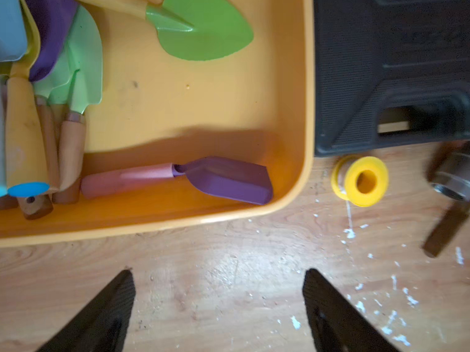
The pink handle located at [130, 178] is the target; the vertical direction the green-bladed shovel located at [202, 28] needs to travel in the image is down.
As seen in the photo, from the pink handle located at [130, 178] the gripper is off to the right.
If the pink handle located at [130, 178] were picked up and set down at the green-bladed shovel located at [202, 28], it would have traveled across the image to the right.
